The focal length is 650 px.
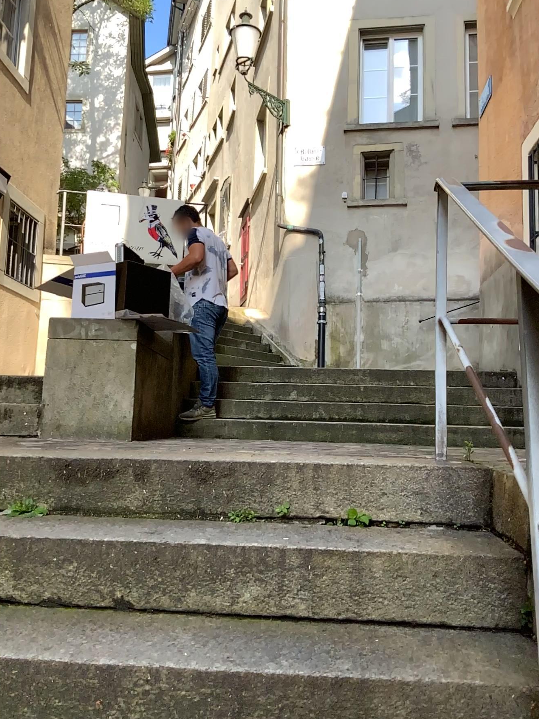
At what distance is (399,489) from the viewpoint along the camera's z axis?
6.16 ft

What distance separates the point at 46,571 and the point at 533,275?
1315 millimetres

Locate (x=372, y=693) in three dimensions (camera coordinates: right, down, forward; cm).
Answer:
(20, 64, 125)

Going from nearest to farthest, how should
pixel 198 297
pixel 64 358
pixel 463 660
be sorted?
1. pixel 463 660
2. pixel 64 358
3. pixel 198 297

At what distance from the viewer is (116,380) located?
11.6ft

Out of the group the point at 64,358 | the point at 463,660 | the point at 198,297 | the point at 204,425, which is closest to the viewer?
the point at 463,660

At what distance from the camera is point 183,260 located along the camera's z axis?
485cm

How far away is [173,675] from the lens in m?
1.28

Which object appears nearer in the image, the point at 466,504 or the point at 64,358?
the point at 466,504

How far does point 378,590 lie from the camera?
1.54 meters

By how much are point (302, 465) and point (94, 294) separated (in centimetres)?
217

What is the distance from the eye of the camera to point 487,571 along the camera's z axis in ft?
5.00

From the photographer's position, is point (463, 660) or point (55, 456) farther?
point (55, 456)

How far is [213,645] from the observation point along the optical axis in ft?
4.45

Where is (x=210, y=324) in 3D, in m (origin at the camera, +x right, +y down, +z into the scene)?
(-0.44, -0.26, 4.88)

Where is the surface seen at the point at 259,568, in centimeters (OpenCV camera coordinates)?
(-2, 50, 157)

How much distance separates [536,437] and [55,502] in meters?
1.40

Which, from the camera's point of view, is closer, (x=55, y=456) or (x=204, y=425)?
(x=55, y=456)

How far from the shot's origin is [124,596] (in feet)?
5.22

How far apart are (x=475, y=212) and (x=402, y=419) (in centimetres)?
339

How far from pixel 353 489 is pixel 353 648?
1.92 feet

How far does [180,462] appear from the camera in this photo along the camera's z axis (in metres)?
1.98

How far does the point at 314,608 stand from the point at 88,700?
53 cm
